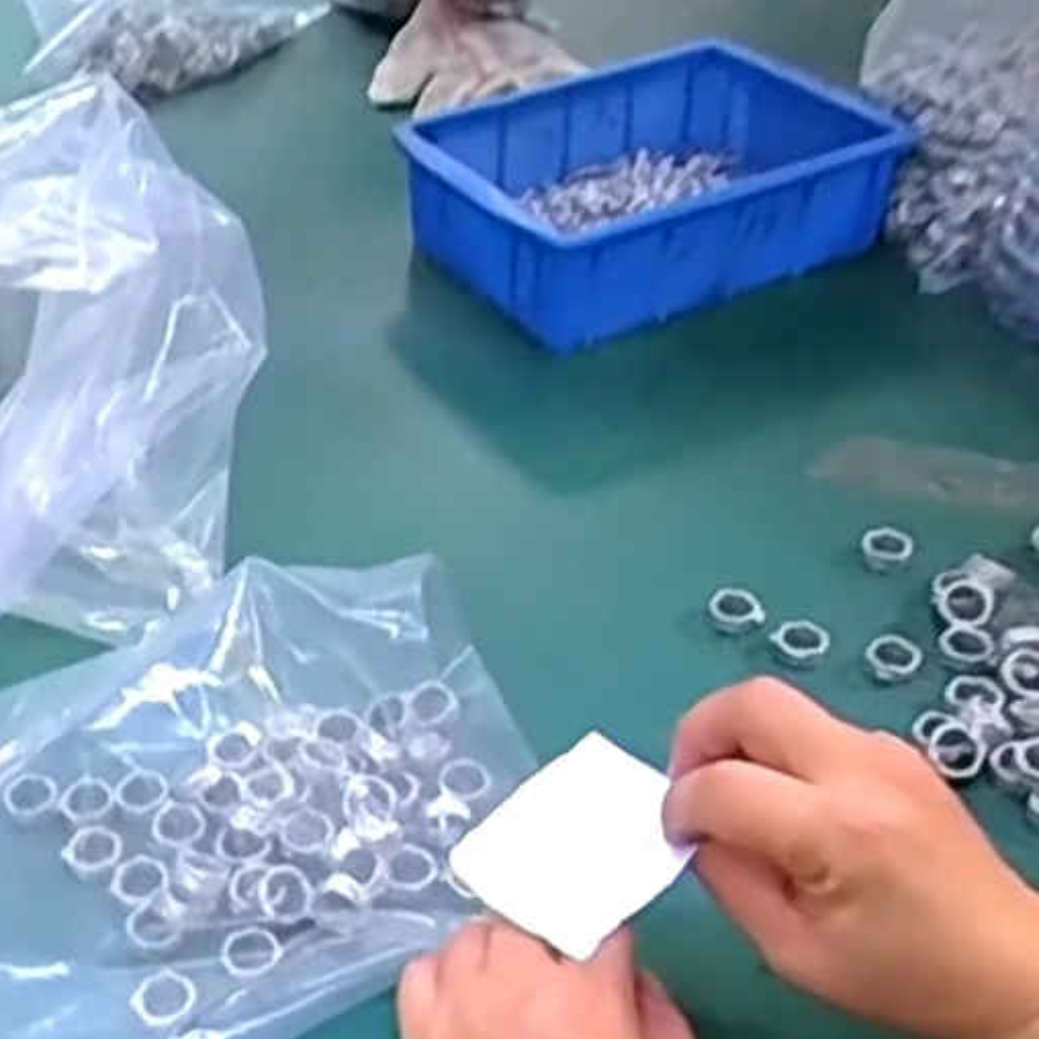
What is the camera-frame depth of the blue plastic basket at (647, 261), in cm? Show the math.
Opposite edges: (427, 255), (907, 124)
Real size parallel to the image plane ≈ 29.3 cm
Apparent size = sqrt((907 - 427)^2 + (255 - 124)^2) = 498 px
Focal length ≈ 1490 px
Distance = focal length * real size / apparent size = 1490 * 29.3 / 498 = 87.7 cm
